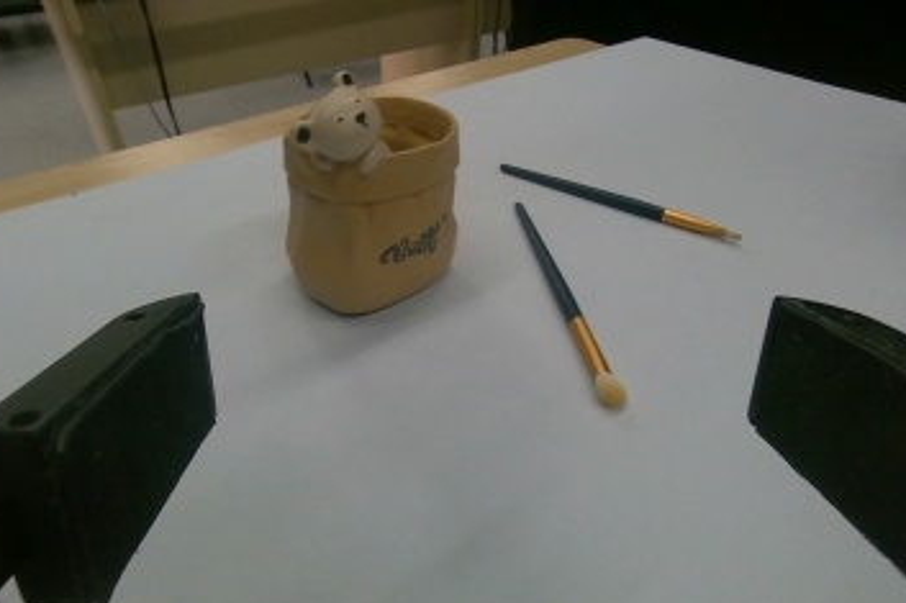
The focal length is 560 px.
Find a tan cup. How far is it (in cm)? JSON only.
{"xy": [373, 224], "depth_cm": 23.3}
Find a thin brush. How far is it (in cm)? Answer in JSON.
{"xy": [606, 383], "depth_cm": 22.2}
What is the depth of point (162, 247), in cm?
30.9
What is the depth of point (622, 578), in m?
0.172
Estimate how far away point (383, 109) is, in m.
0.273
